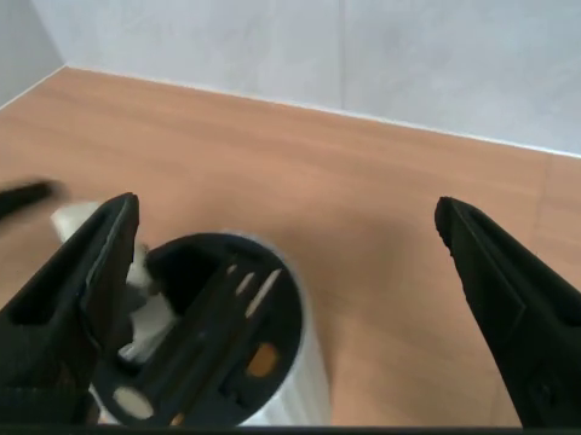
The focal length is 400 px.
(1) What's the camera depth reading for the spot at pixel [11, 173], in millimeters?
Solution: 772 millimeters
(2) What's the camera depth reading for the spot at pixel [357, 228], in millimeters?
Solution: 540 millimeters
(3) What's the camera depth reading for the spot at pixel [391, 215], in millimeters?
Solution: 548 millimeters
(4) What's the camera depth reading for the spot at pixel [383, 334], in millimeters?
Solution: 437 millimeters
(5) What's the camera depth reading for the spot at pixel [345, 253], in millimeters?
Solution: 515 millimeters
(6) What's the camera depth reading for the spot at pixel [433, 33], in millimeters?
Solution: 520 millimeters
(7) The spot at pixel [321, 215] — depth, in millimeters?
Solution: 565 millimeters
